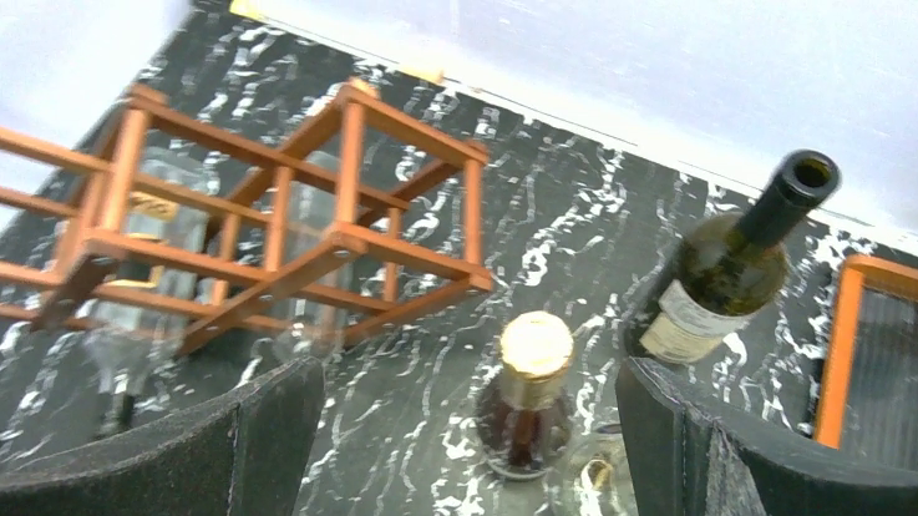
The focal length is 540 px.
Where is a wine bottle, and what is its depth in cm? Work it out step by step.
Pixel: (724, 273)
Opposite edges: (706, 220), (774, 295)
Size in pixels = √((774 - 706)² + (295 - 220)²) = 101 px
Physical size ≈ 6.6 cm
Distance from the camera = focal length · physical size / size in pixels = 540 · 6.6 / 101 = 35.3 cm
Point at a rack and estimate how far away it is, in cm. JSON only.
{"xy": [92, 248], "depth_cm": 33.1}
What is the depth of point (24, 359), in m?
0.551
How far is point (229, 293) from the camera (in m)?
0.535
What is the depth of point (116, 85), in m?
0.698
